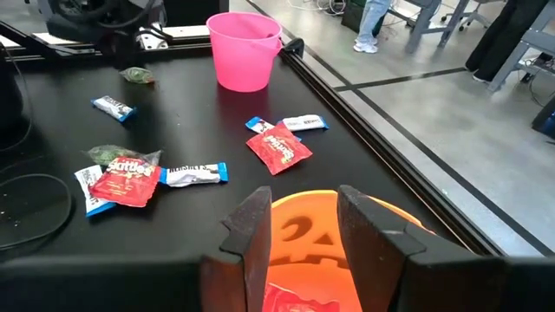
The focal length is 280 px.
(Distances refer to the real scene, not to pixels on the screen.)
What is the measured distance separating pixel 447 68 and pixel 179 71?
3183 mm

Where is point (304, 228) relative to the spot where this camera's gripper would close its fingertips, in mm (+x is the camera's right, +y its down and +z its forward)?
(15, 49, 145)

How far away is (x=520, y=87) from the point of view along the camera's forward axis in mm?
2838

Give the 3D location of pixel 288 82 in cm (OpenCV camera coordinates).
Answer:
(2.6, -15.9, 63.8)

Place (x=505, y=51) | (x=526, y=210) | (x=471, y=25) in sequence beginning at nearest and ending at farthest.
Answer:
(x=526, y=210), (x=505, y=51), (x=471, y=25)

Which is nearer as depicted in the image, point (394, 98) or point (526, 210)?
point (526, 210)

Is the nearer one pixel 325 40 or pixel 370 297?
pixel 370 297

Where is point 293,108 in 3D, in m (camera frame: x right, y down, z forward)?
(0.033, -0.088, 0.562)

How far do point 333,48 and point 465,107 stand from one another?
1.388m

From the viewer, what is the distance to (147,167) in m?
0.371

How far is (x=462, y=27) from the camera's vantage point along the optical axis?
3.980 meters

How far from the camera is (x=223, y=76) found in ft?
1.877

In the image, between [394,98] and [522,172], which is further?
[394,98]

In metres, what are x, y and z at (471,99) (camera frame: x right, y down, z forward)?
(1.777, -0.493, 2.555)

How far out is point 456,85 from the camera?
107.42 inches

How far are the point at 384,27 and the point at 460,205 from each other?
9.527 feet

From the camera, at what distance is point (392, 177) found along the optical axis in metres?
0.451

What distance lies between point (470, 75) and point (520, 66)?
0.401 metres

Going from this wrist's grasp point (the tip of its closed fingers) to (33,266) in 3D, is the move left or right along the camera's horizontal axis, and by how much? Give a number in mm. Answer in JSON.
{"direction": "left", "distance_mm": 41}

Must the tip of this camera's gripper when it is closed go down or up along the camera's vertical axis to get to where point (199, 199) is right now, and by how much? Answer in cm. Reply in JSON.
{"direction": "down", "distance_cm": 4.4}

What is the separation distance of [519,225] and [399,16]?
115.24 inches

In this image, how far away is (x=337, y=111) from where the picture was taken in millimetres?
567

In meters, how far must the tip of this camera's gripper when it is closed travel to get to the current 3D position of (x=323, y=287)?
0.229

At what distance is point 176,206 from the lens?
36.6 centimetres

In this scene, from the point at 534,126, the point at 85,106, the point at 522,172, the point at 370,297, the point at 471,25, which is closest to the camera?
the point at 370,297

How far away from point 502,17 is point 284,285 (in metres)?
3.365

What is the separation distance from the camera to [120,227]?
0.337 m
